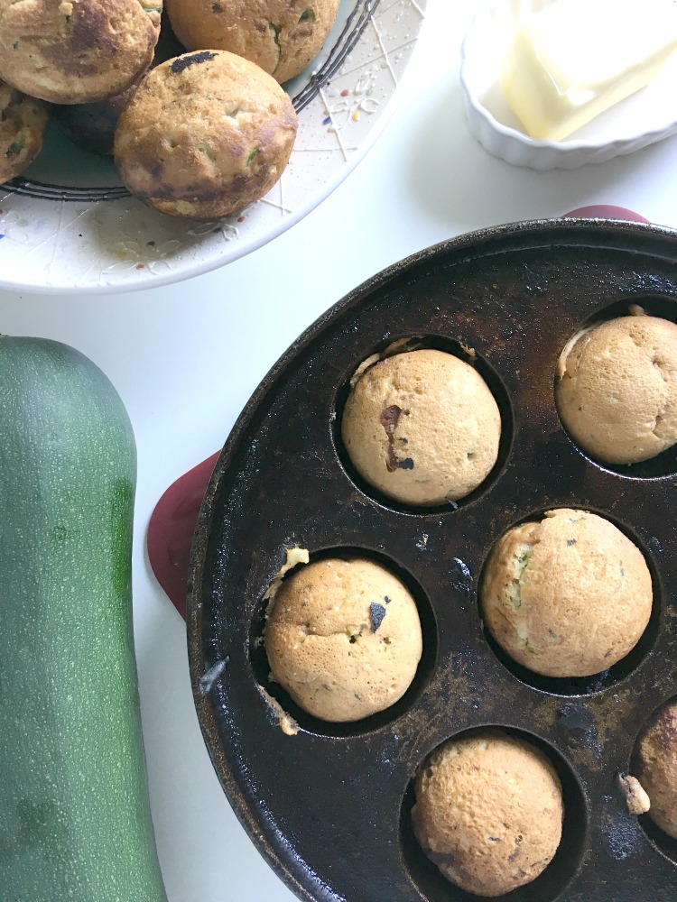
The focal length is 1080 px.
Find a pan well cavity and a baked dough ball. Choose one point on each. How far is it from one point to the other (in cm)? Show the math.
Pan well cavity: pixel (347, 643), depth ≈ 31.2 cm
Baked dough ball: pixel (204, 135), depth ≈ 28.5 cm
Difference across the image ≈ 14.4 cm
Depth difference = 31.2 − 28.5 = 2.7 cm
Total distance = √(difference across the image² + depth difference²) = √(14.4² + 2.7²) = 14.7 cm
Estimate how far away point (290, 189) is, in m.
0.31
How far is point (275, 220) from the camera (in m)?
0.31
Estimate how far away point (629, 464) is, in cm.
33.2
